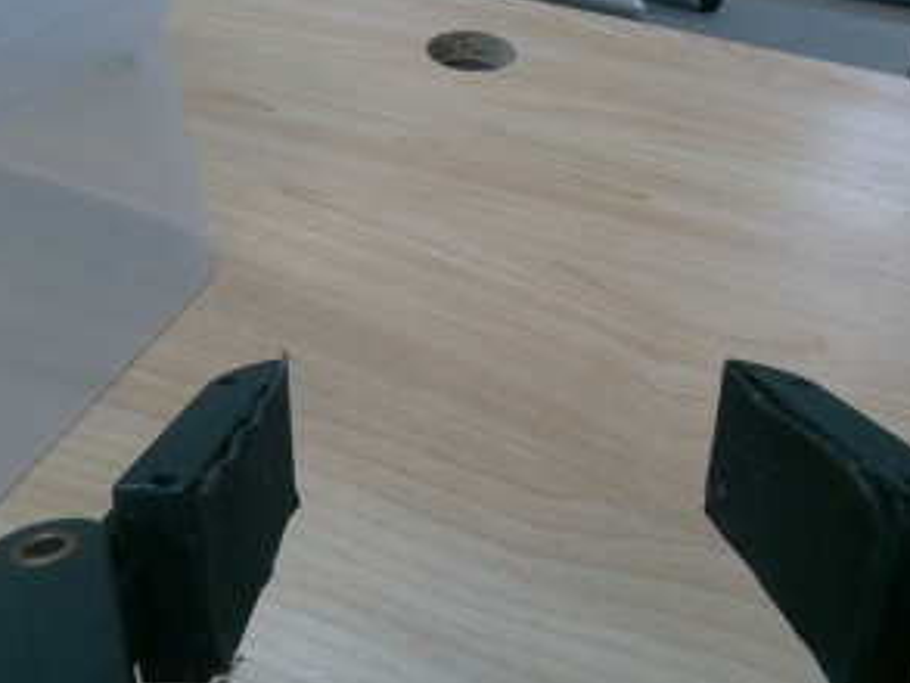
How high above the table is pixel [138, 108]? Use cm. 7.0 centimetres
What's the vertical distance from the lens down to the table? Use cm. 16.4 centimetres
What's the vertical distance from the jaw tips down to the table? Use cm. 7.6 centimetres
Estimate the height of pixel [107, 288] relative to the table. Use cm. 2.9 centimetres
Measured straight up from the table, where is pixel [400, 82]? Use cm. 0.0 centimetres
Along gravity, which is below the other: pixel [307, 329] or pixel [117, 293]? pixel [307, 329]
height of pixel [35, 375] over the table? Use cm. 2.3 centimetres
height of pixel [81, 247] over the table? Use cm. 4.6 centimetres
